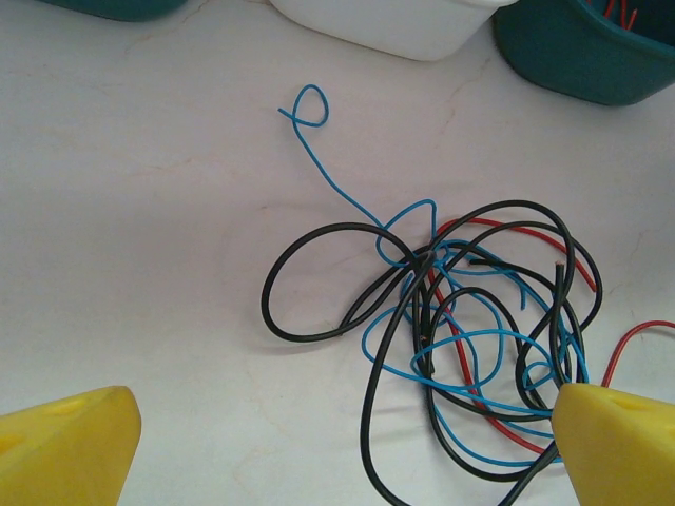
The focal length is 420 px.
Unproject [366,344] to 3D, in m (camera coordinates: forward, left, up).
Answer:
(0.202, -0.014, -0.045)

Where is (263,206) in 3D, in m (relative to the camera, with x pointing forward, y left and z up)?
(0.205, 0.037, 0.023)

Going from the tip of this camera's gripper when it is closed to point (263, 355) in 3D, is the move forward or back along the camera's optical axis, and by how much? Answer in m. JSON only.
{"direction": "forward", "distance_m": 0.091}

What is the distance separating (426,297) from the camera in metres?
0.213

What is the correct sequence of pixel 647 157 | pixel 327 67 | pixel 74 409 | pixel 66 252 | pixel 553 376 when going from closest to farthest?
pixel 74 409, pixel 66 252, pixel 553 376, pixel 327 67, pixel 647 157

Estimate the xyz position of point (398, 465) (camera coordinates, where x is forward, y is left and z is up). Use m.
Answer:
(0.189, -0.028, -0.098)

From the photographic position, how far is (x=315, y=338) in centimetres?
19.0

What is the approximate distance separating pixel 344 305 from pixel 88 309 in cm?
11.1

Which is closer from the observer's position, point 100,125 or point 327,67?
point 100,125

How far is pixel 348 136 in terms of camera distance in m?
0.234

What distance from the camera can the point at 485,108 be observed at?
0.277 meters

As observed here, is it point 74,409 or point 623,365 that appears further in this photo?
point 623,365

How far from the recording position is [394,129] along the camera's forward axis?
24.7 centimetres

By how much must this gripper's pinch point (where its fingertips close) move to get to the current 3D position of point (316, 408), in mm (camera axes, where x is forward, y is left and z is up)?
(92, 11, -35)

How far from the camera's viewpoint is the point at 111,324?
16.8 centimetres

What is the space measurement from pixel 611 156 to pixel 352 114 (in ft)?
0.679

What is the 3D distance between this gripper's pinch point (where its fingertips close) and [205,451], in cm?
10.2

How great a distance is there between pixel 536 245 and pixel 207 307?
0.648 ft

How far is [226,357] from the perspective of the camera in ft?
0.588

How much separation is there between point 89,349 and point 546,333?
0.233m

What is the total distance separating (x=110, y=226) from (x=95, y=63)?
8.4 centimetres

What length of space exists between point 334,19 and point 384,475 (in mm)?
236

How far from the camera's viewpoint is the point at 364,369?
19.7cm

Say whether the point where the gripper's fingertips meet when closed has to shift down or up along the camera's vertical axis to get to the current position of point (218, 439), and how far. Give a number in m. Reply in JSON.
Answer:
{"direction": "down", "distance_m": 0.042}

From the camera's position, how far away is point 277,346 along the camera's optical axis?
0.615ft

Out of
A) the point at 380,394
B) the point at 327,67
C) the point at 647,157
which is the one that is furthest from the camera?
the point at 647,157

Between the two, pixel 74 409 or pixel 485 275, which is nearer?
pixel 74 409
